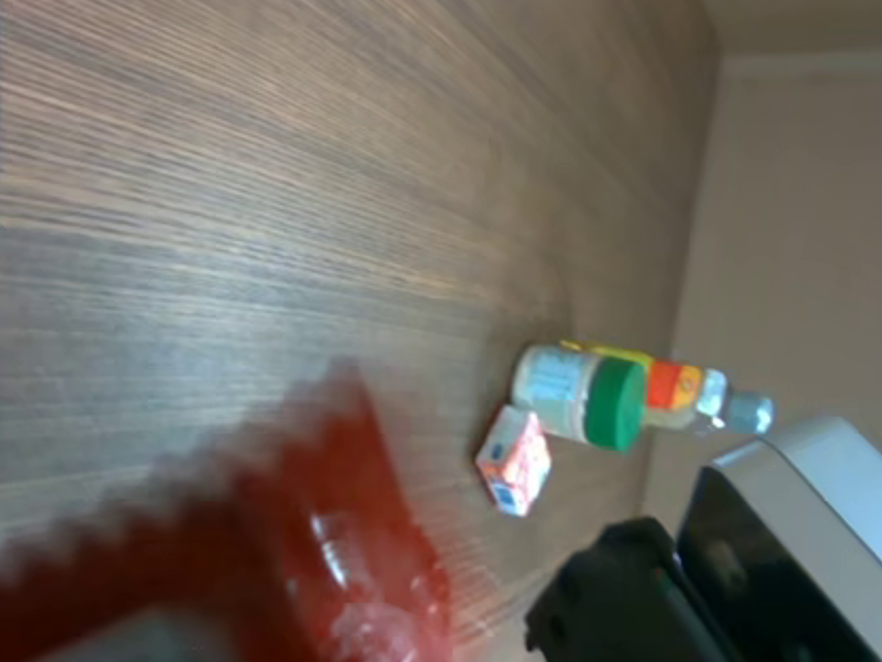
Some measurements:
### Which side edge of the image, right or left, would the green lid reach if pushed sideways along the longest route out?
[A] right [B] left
B

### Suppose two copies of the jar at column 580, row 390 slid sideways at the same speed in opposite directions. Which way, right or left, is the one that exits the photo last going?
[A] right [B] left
B

